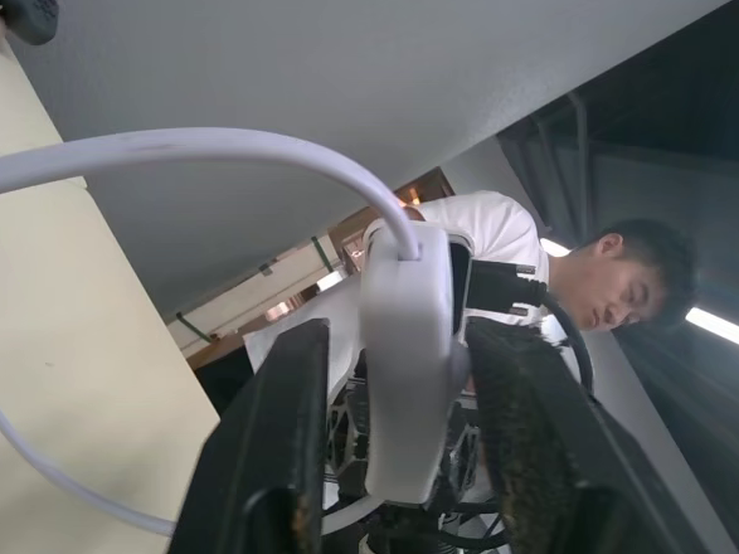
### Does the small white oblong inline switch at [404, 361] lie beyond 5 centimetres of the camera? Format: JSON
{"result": true}

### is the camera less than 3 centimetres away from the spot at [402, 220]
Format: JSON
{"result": false}

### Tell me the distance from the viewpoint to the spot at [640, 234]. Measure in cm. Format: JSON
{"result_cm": 87.3}

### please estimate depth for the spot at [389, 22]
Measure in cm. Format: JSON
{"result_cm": 83.6}

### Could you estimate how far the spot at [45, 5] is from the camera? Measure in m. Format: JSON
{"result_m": 0.527}

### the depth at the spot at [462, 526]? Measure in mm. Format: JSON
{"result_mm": 258}

